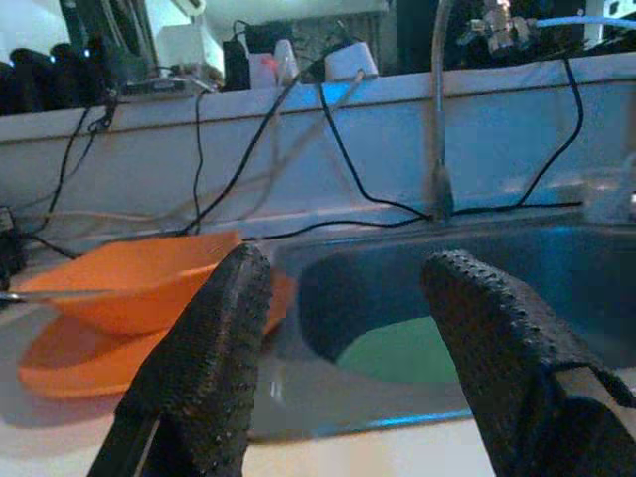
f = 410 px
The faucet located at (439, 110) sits 60.0 centimeters from the camera.
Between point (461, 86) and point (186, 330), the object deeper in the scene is point (461, 86).
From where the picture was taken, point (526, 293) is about 7.8 centimeters away.
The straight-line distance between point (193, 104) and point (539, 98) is 55.2 centimeters.
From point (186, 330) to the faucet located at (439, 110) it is 60.6 centimeters.
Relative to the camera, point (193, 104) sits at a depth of 61.0 centimeters.
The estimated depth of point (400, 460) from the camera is 20.6 centimeters.
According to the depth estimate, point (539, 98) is 64.1 centimeters from the camera.
